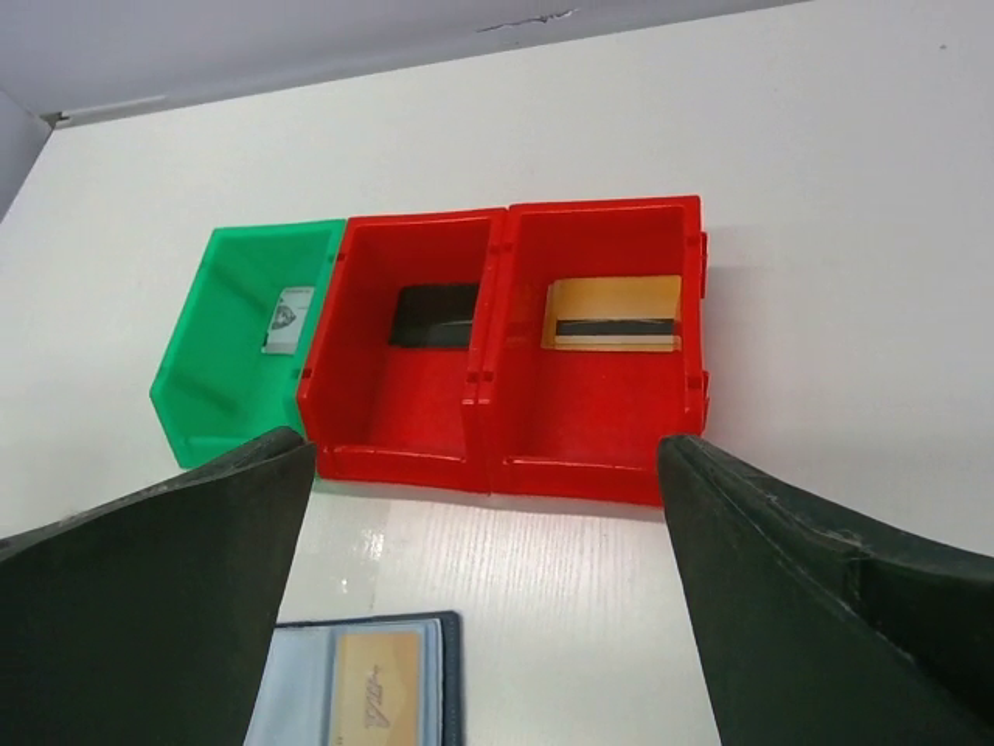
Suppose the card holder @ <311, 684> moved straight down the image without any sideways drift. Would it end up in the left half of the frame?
Yes.
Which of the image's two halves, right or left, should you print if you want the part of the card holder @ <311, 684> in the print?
Left.
